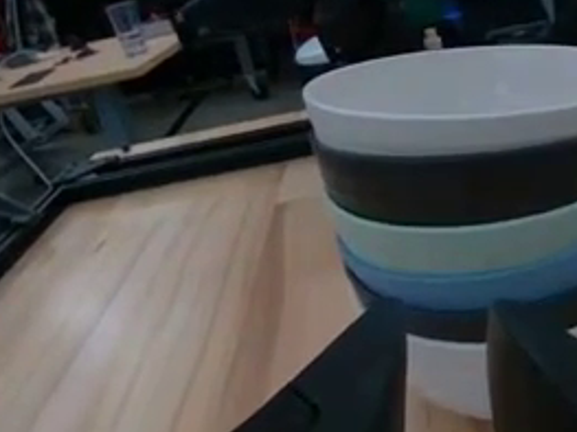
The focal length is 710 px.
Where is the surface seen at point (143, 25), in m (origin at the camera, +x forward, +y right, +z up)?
(2.438, -0.468, 0.632)

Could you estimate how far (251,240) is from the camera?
2.053 feet

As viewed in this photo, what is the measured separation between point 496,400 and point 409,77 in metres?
0.292

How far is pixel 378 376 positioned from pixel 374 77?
0.989 ft

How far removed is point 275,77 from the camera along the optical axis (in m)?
4.839

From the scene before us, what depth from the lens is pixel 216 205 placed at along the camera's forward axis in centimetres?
72.4

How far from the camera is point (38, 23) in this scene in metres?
4.247

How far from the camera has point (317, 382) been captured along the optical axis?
0.077 meters

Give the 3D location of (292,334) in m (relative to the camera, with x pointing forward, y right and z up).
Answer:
(0.467, 0.004, -0.077)

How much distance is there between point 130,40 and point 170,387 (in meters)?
2.000

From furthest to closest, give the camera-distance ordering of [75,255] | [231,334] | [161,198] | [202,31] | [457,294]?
[161,198] > [75,255] > [202,31] > [231,334] > [457,294]

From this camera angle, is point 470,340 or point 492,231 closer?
point 492,231

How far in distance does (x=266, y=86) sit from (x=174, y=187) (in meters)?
4.026

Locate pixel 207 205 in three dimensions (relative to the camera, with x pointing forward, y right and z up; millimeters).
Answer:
(730, -78, 11)

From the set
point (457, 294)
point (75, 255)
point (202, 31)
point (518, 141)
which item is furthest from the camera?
point (75, 255)

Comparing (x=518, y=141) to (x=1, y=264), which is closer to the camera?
(x=518, y=141)

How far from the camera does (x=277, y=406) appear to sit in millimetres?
72

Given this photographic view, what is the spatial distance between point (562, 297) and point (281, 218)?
1.294 ft

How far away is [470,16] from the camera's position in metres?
3.065

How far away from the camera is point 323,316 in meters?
0.476

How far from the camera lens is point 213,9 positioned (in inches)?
22.08

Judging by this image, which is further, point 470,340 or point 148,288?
point 148,288

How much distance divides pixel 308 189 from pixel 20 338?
0.922 feet
